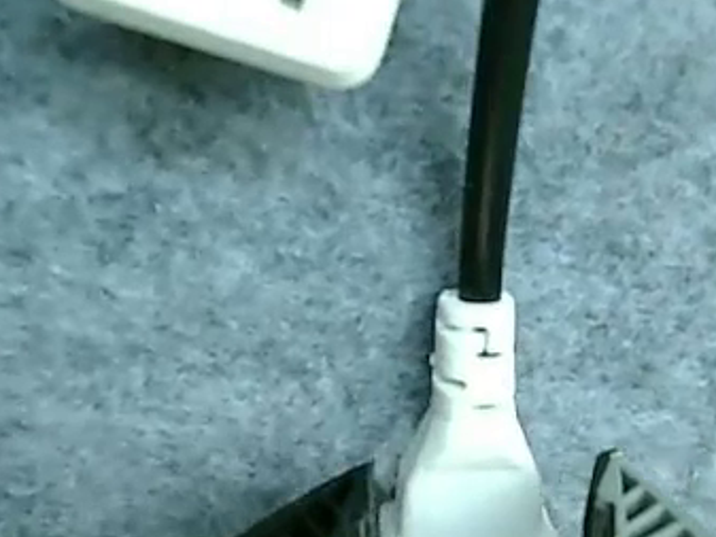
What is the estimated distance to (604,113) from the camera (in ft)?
0.356

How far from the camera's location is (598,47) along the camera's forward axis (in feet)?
0.345

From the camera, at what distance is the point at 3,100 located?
108 mm

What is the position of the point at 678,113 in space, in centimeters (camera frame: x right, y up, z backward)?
(3.6, 1.7, -10.9)

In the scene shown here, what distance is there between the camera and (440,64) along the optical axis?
10.6 cm

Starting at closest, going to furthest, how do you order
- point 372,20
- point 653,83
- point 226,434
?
point 372,20, point 653,83, point 226,434

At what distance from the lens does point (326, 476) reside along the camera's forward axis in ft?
0.433

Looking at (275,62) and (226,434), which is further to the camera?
(226,434)

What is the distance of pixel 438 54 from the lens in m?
0.106

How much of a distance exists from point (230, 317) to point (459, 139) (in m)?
0.036

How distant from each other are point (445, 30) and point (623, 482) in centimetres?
5.9

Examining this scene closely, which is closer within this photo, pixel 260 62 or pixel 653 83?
pixel 260 62

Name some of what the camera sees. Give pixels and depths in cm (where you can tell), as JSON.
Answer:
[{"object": "black cord", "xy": [504, 64]}, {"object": "white two-prong plug", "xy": [468, 491], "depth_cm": 12.0}]

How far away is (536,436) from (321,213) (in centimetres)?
4.4

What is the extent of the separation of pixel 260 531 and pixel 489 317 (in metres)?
0.037

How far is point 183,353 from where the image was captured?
122mm

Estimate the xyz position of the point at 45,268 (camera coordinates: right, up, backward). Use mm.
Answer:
(-37, 0, -117)

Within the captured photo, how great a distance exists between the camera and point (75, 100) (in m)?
0.108
